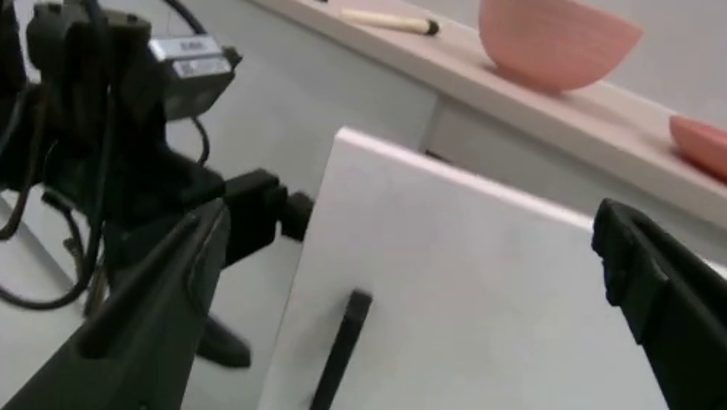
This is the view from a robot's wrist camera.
I'd like to know which is nearer the camera: pixel (572, 22) or pixel (148, 56).
1: pixel (572, 22) 2: pixel (148, 56)
Answer: 2
Seen from the camera, which is farther off, the pink bowl at (558, 32) or pixel (711, 88)?
1: pixel (711, 88) 2: the pink bowl at (558, 32)
Answer: 1
Estimate the distance between the camera and pixel (584, 153).
1: 309 millimetres 2: 452 millimetres
Answer: 1
camera to pixel (571, 104) distance pls
1: 92 millimetres 2: 417 millimetres 3: 196 millimetres
Answer: 2
Distance of the pink bowl at (558, 32) relative to pixel (571, 104)?
1: 71 millimetres 2: 33 millimetres 3: 15 millimetres
Answer: 1
What depth does the camera see pixel (432, 79) at?
1: 371 millimetres 2: 756 millimetres 3: 3146 millimetres 4: 1543 millimetres
Answer: 1
